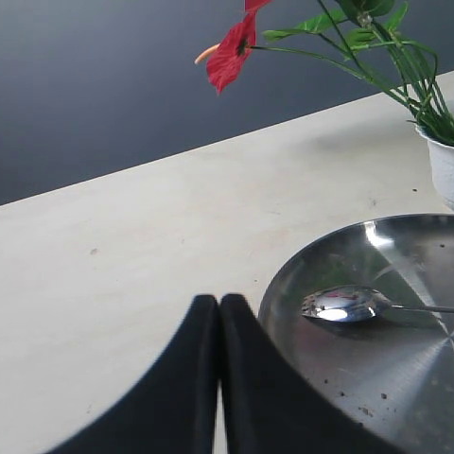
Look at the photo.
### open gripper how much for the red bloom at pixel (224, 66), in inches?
1.3

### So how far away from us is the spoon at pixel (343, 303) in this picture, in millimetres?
361

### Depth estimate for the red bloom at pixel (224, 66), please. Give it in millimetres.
534

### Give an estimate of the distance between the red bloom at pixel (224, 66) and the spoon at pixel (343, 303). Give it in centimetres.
30.4

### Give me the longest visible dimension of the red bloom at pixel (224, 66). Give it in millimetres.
83

